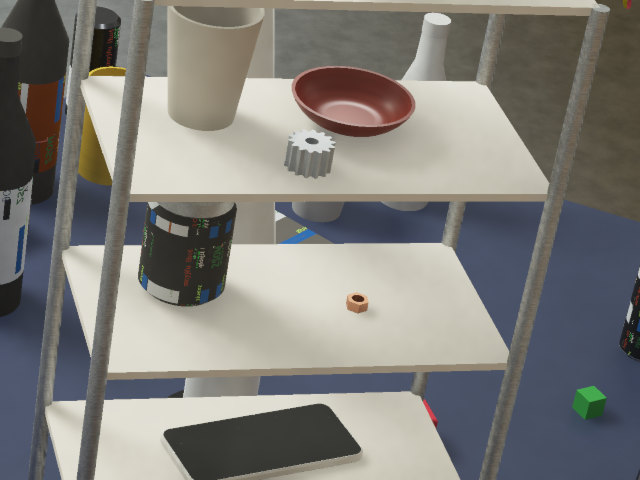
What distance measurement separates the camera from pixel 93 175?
99.62 inches

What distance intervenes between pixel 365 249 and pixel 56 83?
63.7 centimetres

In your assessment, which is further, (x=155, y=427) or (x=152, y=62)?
(x=152, y=62)

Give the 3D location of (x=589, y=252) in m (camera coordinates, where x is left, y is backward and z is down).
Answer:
(-0.307, -2.571, 0.014)

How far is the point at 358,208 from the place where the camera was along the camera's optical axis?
2.576m

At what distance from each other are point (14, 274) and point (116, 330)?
559 mm

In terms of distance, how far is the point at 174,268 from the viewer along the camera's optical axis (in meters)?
1.746

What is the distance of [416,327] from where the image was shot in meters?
1.796

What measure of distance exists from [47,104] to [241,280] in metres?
0.665

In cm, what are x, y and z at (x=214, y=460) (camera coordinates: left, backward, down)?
(8.6, -185.1, 18.1)

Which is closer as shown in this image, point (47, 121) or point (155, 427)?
point (155, 427)

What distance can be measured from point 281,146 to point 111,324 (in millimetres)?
185

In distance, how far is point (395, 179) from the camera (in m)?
1.675

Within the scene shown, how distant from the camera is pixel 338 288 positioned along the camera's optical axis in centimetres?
182.7

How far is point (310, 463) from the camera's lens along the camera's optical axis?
186.8cm

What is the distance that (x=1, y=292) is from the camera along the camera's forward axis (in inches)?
89.17

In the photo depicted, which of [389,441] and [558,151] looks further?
[389,441]
